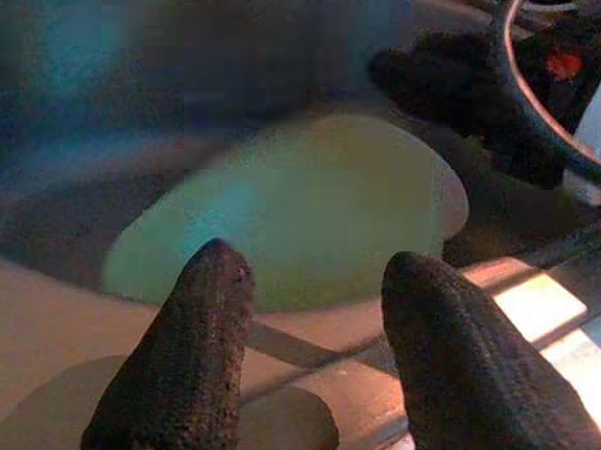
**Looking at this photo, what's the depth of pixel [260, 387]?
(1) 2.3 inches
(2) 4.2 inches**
(2)

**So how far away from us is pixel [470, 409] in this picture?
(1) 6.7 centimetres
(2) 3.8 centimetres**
(1)

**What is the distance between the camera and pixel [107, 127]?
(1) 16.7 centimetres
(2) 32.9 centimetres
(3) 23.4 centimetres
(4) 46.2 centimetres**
(4)

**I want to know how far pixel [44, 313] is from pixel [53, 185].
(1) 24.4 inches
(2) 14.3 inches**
(2)

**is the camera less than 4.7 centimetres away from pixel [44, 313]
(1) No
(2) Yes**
(1)

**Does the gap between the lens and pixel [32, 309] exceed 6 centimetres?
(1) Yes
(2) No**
(1)

